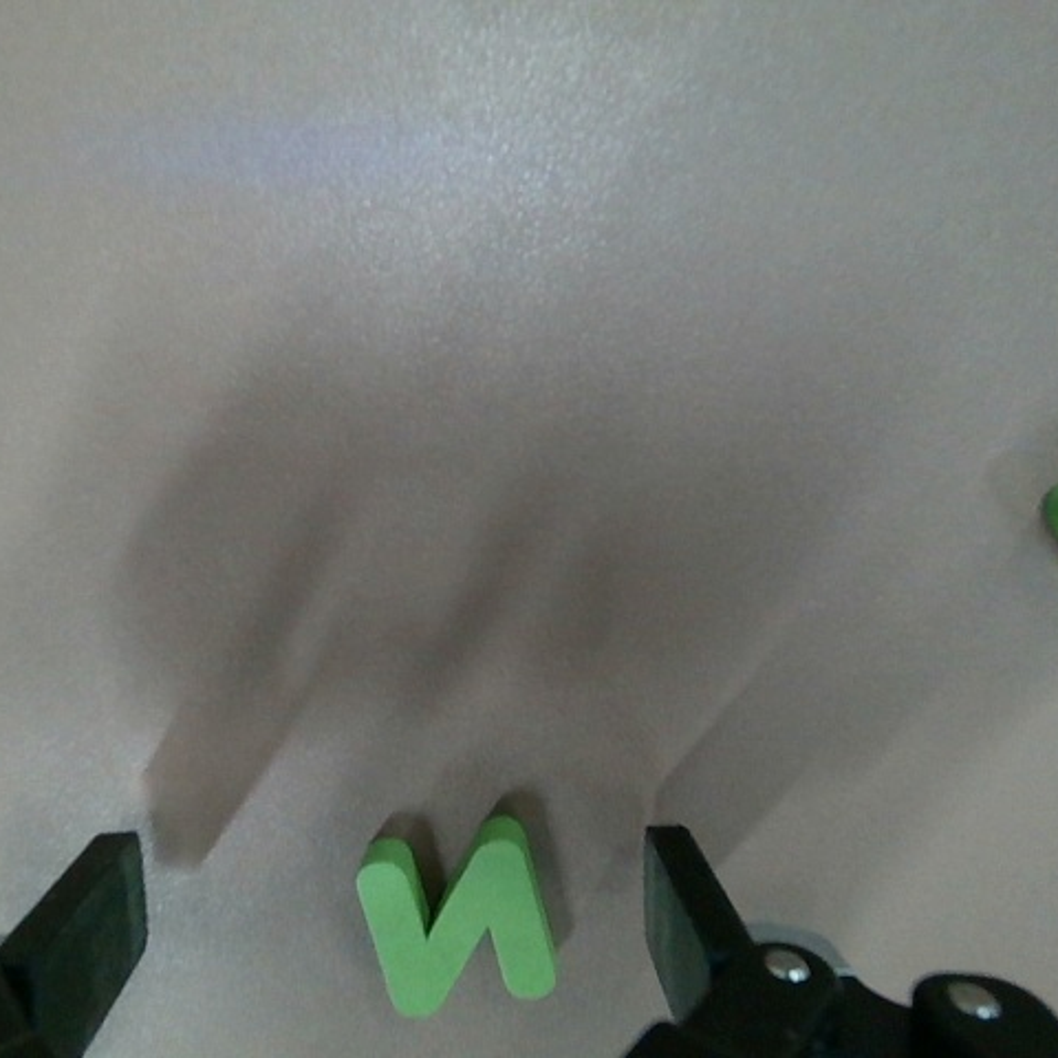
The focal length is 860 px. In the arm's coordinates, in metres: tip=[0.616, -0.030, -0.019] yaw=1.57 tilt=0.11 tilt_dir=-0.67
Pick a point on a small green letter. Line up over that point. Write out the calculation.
Small green letter: pixel (494, 898)
Going straight down, the gripper lands at: (395, 843)
Offset right in the picture: about 0.019 m
Offset up in the picture: about 0.003 m
Picture right, in the arm's axes = (cos(yaw), sin(yaw)) = (cos(1.57), sin(1.57)) = (0.001, 1.000)
Picture up, in the arm's axes = (-sin(yaw), cos(yaw)) = (-1.000, 0.001)
Move = offset right * picture right + offset up * picture up = 0.019 * (0.001, 1.000) + 0.003 * (-1.000, 0.001) = (-0.003, 0.019) m
New position = tip + move = (0.616, -0.030) + (-0.003, 0.019) = (0.613, -0.011) m
Distance to move = sqrt((-0.003)^2 + 0.019^2) = 0.019 m
Lined up before the move (within 0.02 m)? 0.019 < 0.02, so yes
